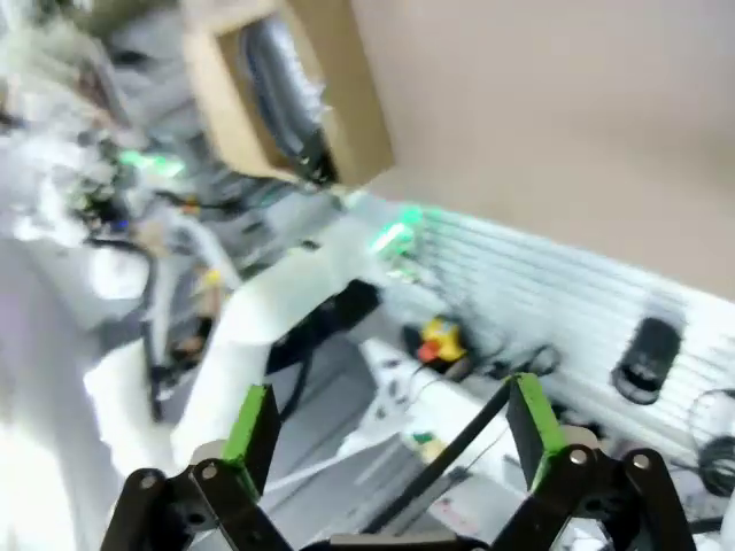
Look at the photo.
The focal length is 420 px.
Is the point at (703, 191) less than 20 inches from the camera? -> yes
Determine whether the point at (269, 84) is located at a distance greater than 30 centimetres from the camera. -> yes
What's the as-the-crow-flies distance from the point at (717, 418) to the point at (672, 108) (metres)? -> 0.522 metres
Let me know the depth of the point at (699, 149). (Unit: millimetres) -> 221 millimetres
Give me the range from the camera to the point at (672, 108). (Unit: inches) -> 8.7 inches
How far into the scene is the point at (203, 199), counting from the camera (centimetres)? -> 210.3 centimetres
